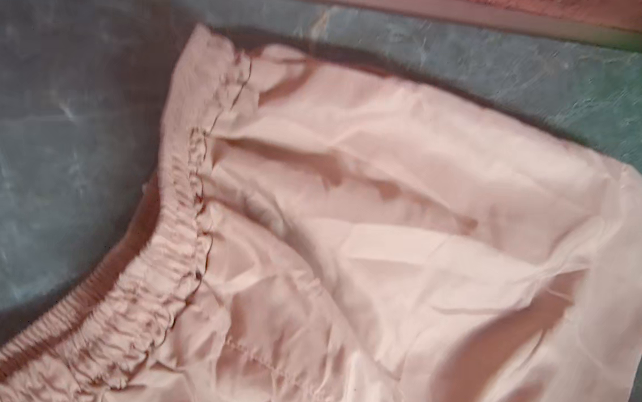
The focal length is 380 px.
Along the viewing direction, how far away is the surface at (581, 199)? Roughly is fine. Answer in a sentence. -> The distance from the camera to the surface at (581, 199) is 0.38 meters.
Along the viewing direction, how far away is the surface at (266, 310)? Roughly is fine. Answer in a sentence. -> The distance from the camera to the surface at (266, 310) is 0.24 meters.
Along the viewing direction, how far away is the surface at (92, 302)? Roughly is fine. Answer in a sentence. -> The distance from the camera to the surface at (92, 302) is 0.21 meters.
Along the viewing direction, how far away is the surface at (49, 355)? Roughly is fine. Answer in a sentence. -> The distance from the camera to the surface at (49, 355) is 0.18 meters.
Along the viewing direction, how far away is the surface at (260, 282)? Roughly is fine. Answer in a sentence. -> The distance from the camera to the surface at (260, 282) is 0.24 meters.
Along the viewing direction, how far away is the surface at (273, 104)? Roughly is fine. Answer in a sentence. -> The distance from the camera to the surface at (273, 104) is 0.27 meters.
